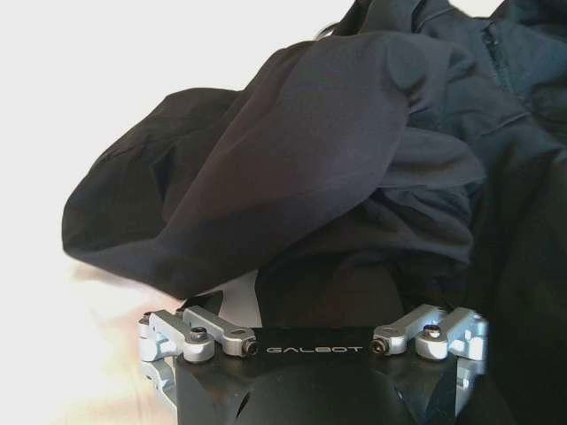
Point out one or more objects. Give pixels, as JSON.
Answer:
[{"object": "coat", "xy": [300, 168]}]

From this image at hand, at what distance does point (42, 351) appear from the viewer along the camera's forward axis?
21.4 centimetres
